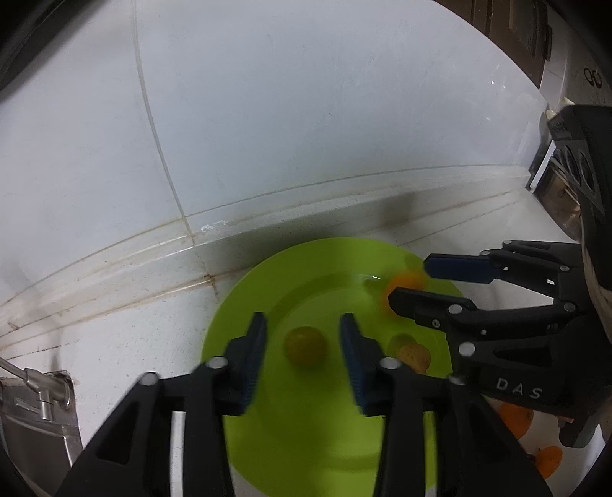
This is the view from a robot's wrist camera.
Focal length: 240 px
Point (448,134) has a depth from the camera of 19cm.
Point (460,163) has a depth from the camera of 24cm.
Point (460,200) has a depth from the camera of 28cm.
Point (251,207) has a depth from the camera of 18cm.
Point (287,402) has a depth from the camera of 14cm.
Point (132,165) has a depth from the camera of 11cm.
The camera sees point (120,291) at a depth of 16cm.
